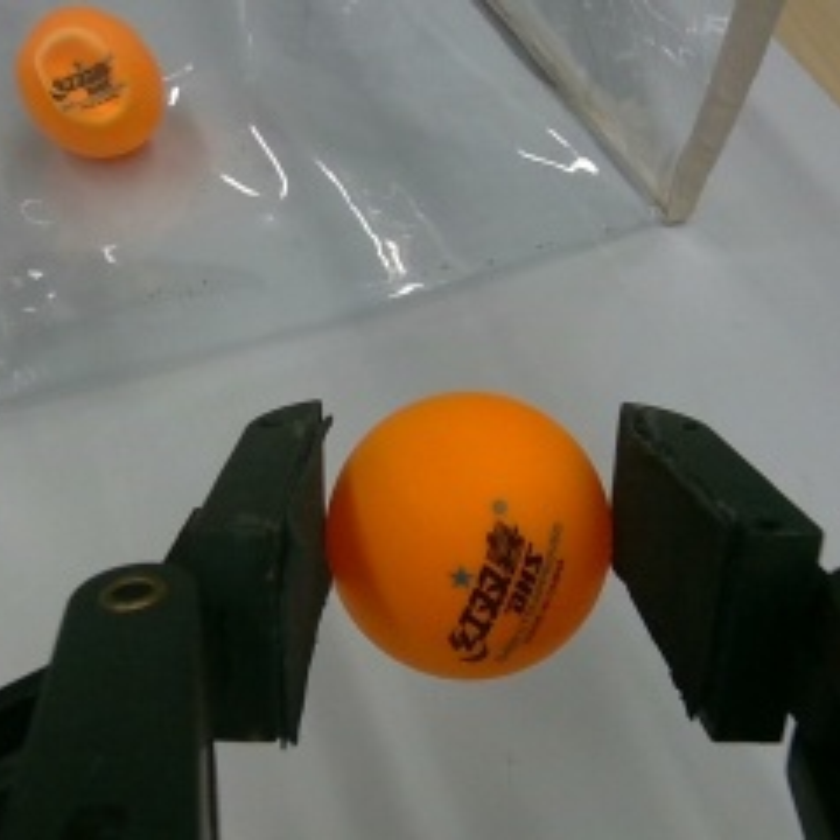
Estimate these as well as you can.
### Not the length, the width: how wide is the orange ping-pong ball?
3.1 cm

